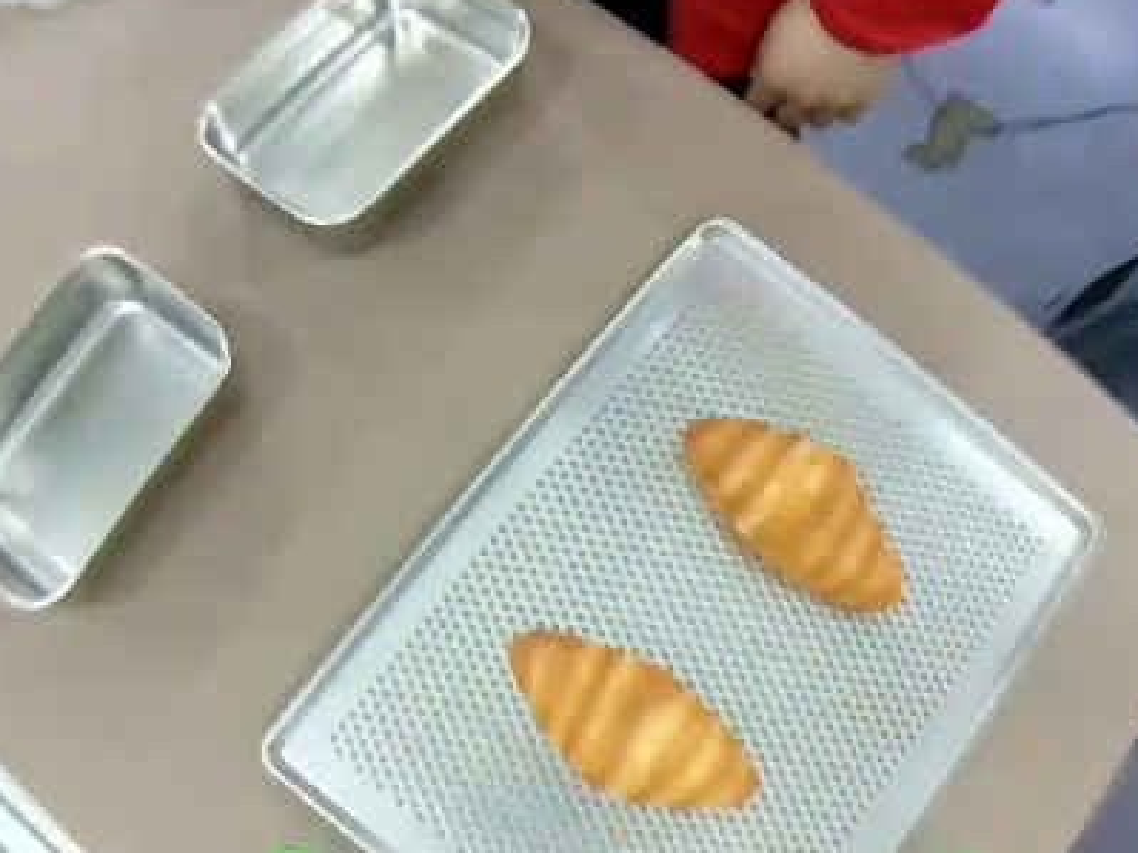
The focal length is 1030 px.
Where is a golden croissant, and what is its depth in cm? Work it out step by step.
Pixel: (617, 714)
Opposite edges: (537, 634), (708, 805)
Size in the image = sqrt((708 - 537)**2 + (805 - 634)**2) = 242 px
Physical size ~ 12.4 cm
Depth = focal length * physical size / size in the image = 1030 * 12.4 / 242 = 52.8 cm
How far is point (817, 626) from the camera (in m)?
0.569
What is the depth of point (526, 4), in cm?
61.0
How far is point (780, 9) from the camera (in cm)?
65.5
